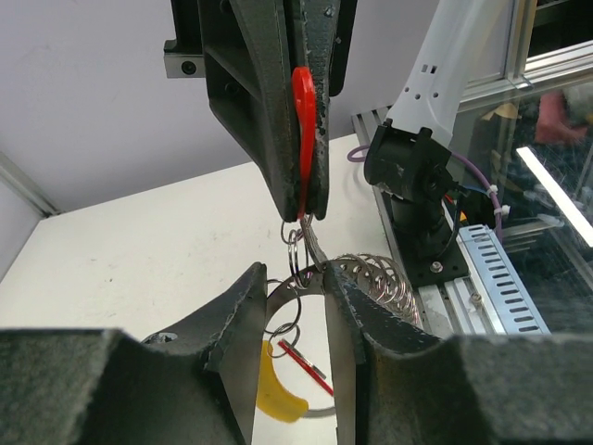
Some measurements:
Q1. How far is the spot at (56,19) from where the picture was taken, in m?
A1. around 0.560 m

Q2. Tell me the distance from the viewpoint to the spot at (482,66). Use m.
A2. around 0.644 m

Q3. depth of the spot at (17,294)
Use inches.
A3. around 25.0 in

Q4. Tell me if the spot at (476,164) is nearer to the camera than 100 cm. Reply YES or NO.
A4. YES

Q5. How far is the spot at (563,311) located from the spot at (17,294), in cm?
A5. around 81.1 cm

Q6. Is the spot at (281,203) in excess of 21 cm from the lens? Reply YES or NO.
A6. NO

